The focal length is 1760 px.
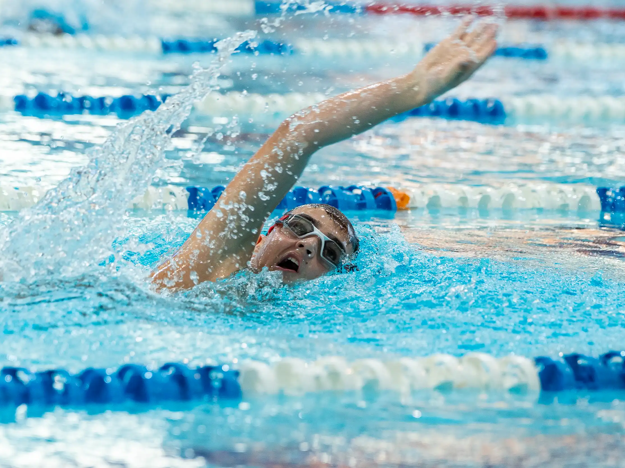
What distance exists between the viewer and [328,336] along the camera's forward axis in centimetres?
473

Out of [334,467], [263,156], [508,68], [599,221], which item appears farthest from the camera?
[508,68]

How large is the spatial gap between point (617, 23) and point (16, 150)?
12169 mm

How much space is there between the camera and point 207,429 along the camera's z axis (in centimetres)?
369

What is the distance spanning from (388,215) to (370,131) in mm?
2883

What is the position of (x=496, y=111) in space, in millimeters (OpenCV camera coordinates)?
(1212, -809, 11600)

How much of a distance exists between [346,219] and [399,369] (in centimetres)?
127

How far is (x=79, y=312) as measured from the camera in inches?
182

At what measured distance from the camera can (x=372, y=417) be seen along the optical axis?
12.8ft

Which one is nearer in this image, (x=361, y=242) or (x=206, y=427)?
(x=206, y=427)

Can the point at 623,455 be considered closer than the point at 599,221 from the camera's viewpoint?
Yes

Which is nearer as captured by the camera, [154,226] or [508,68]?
[154,226]

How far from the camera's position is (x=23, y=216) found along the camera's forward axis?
4945mm

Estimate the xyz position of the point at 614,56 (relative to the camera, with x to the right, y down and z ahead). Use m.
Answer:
(2.72, -1.60, 15.92)

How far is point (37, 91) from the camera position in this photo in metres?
11.2

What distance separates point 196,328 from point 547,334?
100 cm

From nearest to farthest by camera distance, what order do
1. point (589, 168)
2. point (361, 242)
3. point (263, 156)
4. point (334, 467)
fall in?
1. point (334, 467)
2. point (263, 156)
3. point (361, 242)
4. point (589, 168)

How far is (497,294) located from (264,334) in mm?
1077

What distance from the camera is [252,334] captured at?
4644mm

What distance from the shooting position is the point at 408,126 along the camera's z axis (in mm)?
11026

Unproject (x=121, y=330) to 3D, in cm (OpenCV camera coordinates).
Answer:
(-49, 25, 453)

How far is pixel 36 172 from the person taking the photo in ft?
27.1

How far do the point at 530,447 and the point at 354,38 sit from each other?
1318 cm
